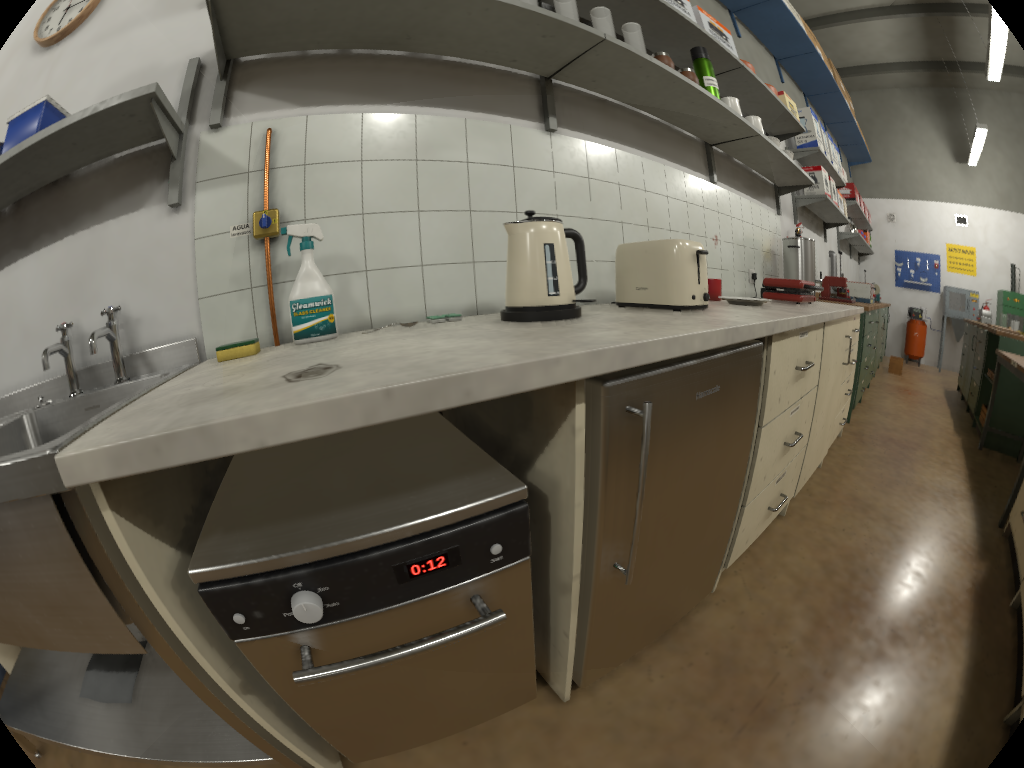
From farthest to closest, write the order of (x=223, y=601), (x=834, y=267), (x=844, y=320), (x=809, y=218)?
1. (x=834, y=267)
2. (x=809, y=218)
3. (x=844, y=320)
4. (x=223, y=601)

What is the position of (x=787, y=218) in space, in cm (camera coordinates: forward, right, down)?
(204.4, 208.6, -125.3)

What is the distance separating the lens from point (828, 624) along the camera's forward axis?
0.677m

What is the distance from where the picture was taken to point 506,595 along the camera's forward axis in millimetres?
501

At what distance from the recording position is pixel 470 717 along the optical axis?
543mm

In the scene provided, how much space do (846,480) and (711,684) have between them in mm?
1497

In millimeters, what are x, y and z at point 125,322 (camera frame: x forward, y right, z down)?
(547, -968, -154)

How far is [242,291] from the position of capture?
0.705 meters

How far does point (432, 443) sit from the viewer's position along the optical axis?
628 mm

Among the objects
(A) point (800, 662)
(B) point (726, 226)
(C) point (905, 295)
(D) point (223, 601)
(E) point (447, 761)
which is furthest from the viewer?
(C) point (905, 295)

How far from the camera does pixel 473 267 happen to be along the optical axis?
0.993 meters

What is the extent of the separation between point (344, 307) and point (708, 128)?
1.662 metres

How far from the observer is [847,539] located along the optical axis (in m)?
0.989

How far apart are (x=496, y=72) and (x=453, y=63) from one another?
14.7cm

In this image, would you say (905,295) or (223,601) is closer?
(223,601)

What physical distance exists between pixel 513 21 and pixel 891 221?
22.959 ft

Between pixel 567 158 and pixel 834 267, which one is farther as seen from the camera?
pixel 834 267

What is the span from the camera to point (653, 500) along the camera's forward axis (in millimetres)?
603

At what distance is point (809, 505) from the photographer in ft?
4.190

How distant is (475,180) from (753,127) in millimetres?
1329

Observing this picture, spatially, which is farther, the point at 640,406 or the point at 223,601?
the point at 640,406

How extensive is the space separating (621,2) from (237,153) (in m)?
1.395

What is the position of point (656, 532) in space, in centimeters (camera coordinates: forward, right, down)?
(63.7, 28.0, 28.8)
